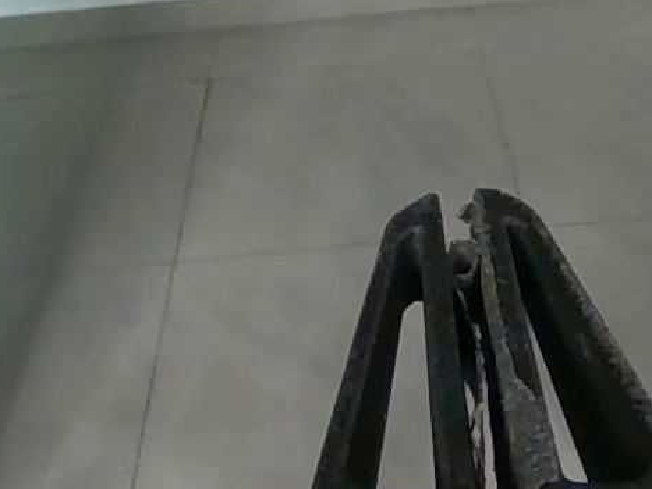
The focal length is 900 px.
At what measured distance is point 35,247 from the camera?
4.927 ft

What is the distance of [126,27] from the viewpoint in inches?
77.93

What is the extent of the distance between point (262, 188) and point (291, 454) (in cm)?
50.6

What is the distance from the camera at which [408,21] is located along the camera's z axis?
5.882ft

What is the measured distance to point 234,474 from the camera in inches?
45.86

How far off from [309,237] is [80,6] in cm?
100.5

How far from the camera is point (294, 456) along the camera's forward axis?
45.77 inches

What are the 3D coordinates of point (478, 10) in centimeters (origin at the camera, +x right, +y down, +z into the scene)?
(30.8, -47.2, 178.8)

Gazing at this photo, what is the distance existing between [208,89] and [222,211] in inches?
13.16

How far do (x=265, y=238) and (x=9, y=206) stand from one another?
0.48m

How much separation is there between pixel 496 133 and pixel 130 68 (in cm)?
75.5

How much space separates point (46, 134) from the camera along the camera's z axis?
1.71m

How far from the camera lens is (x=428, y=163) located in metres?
1.50

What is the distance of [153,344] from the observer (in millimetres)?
1318

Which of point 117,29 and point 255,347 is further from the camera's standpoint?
point 117,29

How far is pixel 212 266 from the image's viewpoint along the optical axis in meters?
1.41

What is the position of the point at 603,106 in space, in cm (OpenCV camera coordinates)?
(48.9, -24.3, 154.5)

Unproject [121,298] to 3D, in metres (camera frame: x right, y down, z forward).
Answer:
(-0.309, 0.083, 1.389)

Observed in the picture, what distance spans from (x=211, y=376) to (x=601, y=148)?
2.420 ft
